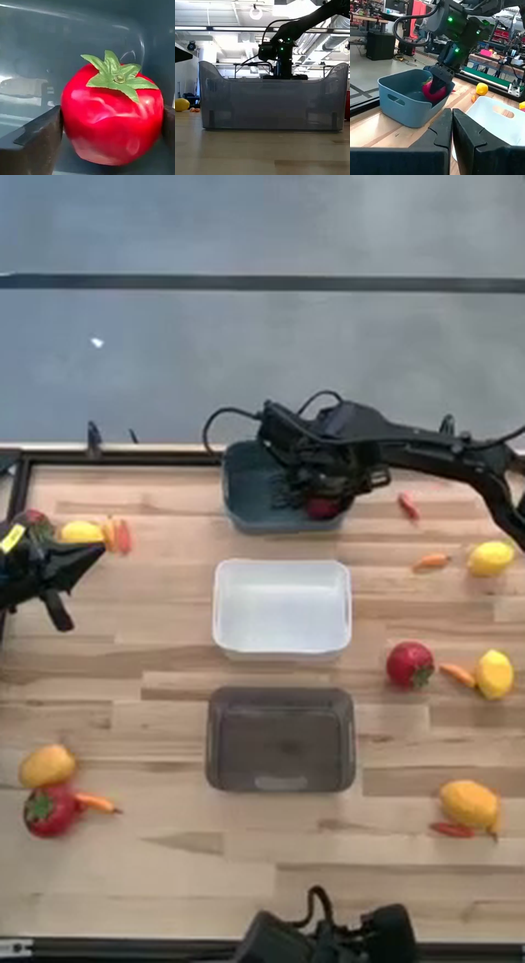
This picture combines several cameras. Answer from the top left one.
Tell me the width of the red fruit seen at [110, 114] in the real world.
about 6.3 cm
